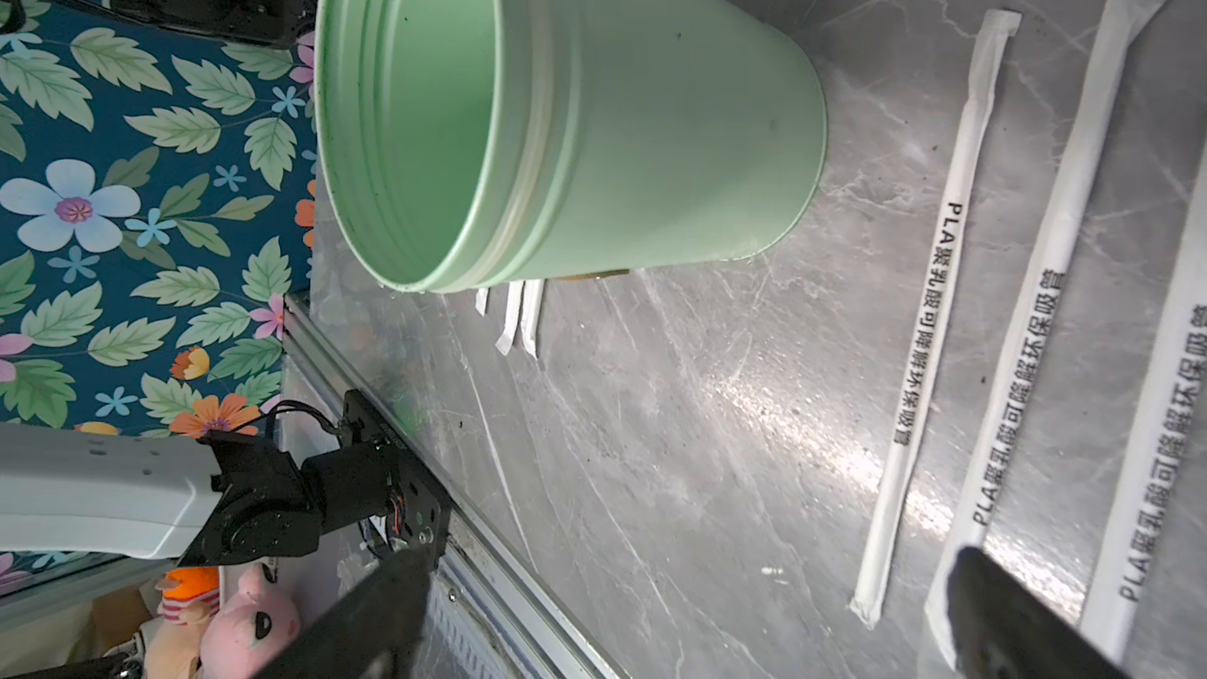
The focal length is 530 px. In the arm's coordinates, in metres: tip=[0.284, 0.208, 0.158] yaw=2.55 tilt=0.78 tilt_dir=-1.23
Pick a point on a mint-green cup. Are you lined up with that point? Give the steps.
Mint-green cup: at (566, 119)
Spot straight below the gripper: (904, 409)
Offset right in the picture ≈ -0.036 m
Offset up in the picture ≈ 0.082 m
Picture right, in the arm's axes = (cos(yaw), sin(yaw)) = (cos(2.55), sin(2.55)) = (-0.830, 0.558)
Picture up, in the arm's axes = (-sin(yaw), cos(yaw)) = (-0.558, -0.830)
Move = offset right × picture right + offset up × picture up = -0.036 × (-0.830, 0.558) + 0.082 × (-0.558, -0.830) = (-0.016, -0.088) m
Target = tip + move = (0.284, 0.208) + (-0.016, -0.088) = (0.268, 0.120) m
Distance to move = √((-0.016)² + (-0.088)²) = 0.089 m
Lined up (within 0.02 m)? 0.089 ≥ 0.02, so no
